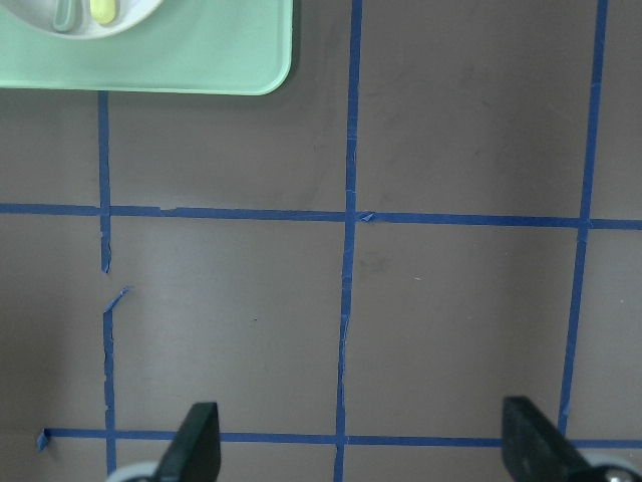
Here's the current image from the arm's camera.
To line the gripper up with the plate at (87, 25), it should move 236 millimeters to the left and 231 millimeters up.
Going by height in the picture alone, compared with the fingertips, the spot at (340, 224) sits higher.
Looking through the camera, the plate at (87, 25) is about 435 millimeters away.
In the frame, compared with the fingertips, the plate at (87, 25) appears higher.
